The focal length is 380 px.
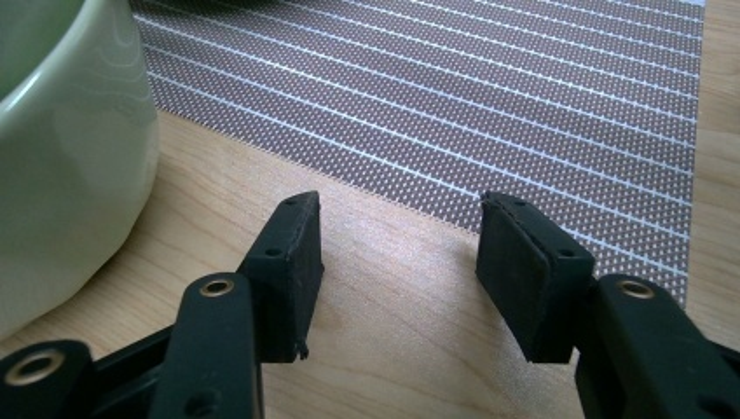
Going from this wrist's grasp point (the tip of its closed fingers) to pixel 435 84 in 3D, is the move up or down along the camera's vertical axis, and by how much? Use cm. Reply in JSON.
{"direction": "up", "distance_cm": 5.5}

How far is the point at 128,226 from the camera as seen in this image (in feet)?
0.327

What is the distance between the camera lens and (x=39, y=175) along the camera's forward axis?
63 millimetres

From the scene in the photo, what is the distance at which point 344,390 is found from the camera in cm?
9.4

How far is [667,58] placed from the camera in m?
0.152

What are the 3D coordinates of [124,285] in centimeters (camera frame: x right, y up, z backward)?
(-7.0, -2.2, -10.8)

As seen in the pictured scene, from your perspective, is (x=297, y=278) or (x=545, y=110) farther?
(x=545, y=110)

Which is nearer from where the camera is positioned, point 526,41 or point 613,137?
point 613,137

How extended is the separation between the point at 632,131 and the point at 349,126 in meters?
0.100

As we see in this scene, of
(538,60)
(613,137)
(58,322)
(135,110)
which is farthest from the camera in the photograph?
(538,60)

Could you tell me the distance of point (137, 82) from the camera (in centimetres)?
8.1

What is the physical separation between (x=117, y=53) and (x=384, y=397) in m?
0.095

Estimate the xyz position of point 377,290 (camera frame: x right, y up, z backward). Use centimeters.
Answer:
(0.3, -2.3, -10.6)

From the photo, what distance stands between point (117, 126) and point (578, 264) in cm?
9.3

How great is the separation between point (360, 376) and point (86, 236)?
7.3cm

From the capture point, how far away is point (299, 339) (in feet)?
0.242

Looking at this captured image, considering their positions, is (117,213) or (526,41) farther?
(526,41)

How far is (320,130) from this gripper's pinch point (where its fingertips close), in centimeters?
4.9

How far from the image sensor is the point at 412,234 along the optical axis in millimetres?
115

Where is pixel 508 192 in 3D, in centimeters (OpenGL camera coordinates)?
(4.5, 0.5, -12.1)

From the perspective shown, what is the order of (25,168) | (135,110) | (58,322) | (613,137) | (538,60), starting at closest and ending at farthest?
(25,168), (135,110), (58,322), (613,137), (538,60)

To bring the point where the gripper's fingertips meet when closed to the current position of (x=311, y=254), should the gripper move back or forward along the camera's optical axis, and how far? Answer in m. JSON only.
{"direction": "back", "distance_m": 0.026}

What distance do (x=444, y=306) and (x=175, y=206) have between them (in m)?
0.088

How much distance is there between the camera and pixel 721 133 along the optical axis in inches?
5.21

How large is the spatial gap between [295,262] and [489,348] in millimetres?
59

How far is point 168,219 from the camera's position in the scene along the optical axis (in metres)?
0.118

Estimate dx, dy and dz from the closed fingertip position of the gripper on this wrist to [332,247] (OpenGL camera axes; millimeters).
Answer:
(-20, -5, -1)
